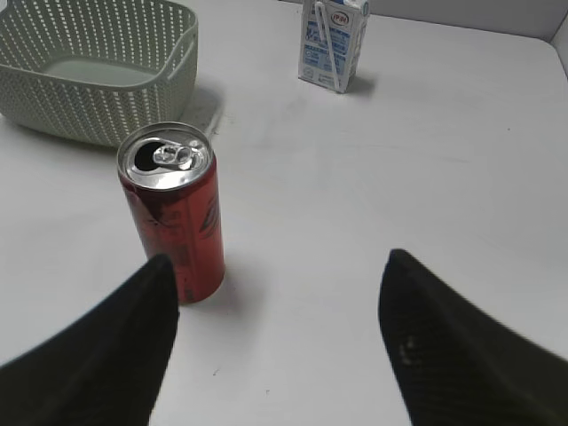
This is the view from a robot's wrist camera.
The real-world width of the can at (166, 160) is close to 0.051 metres.
Comparing how far the can at (166, 160) and the basket are from the camera, the nearer is the can.
